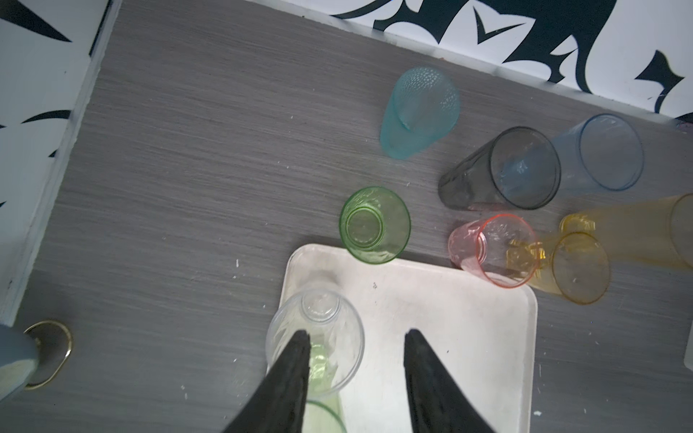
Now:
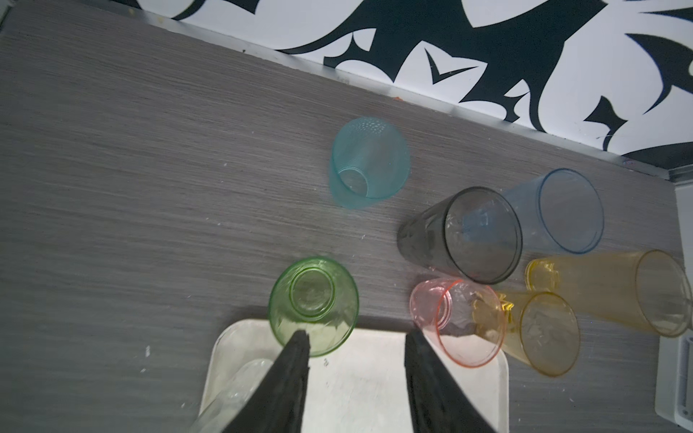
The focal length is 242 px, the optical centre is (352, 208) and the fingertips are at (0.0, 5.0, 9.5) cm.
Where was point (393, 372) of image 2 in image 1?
[431, 299]
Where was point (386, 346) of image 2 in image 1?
[426, 277]
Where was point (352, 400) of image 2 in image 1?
[396, 318]
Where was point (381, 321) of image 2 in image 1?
[422, 257]
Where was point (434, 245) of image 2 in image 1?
[478, 181]
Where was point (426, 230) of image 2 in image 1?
[470, 169]
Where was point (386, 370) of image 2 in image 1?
[425, 297]
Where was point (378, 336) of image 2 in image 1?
[420, 269]
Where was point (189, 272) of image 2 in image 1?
[265, 205]
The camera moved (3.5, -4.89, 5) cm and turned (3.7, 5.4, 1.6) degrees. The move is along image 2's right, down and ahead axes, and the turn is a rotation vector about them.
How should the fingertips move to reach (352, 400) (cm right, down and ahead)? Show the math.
In image 1: (396, 318)
Lens distortion: small
Corrected for the turn = (396, 318) rotated by (-3.7, -5.4, -1.6) degrees = (377, 335)
Parallax in y = 335 - 400 = -65 px
Pixels from centre = 335 - 208 = 127 px
Depth = (focal length * move down - pixels from centre * move ahead) / parallax = (242 * (-4.89) - 127 * 5) / (-65) = (-1183.38 - 635) / (-65) = -1818.38 / (-65) = 28.0 cm
Right of the camera ~ -0.1 cm
Down from the camera ~ 20.9 cm
From the fingertips = (right, down, depth) - fingertips = (-0.1, 20.9, 28.0) - (0.0, 5.0, 9.5) = (-0.1, 15.9, 18.5) cm
Between the fingers? no
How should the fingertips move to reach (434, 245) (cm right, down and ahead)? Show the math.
In image 1: (478, 181)
Lens distortion: small, but non-square pixels can throw off triangulation
Estimated depth ~ 23.2 cm
Right of the camera ~ 7.8 cm
Down from the camera ~ 3.3 cm
From the fingertips = (right, down, depth) - fingertips = (7.8, 3.3, 23.2) - (0.0, 5.0, 9.5) = (7.8, -1.7, 13.7) cm
Between the fingers? no
